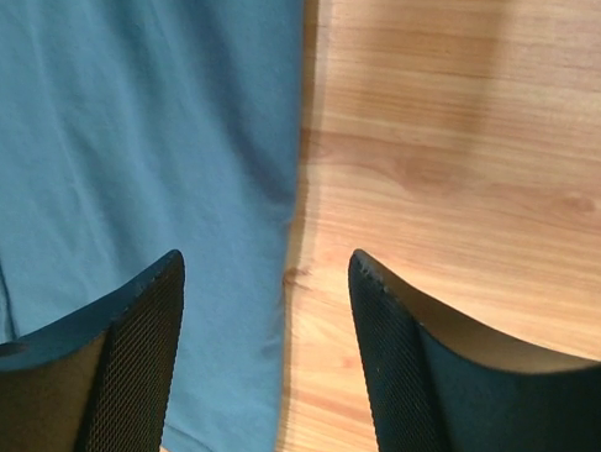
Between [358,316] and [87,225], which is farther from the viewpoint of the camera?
[87,225]

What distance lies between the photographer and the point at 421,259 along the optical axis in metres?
0.18

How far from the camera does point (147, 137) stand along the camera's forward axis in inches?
7.34

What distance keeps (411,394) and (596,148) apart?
10.3 cm

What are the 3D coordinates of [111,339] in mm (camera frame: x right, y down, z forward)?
(-33, 20, 83)

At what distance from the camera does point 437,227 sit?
17.5cm

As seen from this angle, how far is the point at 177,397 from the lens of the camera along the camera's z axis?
278 mm

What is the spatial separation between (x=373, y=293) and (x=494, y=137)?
2.72 inches

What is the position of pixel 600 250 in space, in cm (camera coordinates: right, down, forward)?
(9.8, 0.8, 16.3)

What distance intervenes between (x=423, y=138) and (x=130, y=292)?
0.10 m

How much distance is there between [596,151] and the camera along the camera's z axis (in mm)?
146

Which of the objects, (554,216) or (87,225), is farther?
(87,225)

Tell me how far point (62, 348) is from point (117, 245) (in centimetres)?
16.0

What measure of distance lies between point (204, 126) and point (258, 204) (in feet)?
0.12

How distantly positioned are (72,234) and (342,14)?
0.17m

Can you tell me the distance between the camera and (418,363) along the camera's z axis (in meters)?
0.09

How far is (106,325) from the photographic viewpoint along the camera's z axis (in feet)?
0.28

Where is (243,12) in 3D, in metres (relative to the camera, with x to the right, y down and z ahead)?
(-0.017, -0.064, 0.140)

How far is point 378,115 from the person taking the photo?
15.9cm

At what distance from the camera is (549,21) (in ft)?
0.43

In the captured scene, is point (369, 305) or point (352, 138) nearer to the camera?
point (369, 305)

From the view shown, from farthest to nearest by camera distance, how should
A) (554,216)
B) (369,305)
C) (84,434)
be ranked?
(554,216) → (369,305) → (84,434)

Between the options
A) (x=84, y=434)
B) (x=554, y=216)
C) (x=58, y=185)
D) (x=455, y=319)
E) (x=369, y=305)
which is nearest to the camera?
(x=84, y=434)
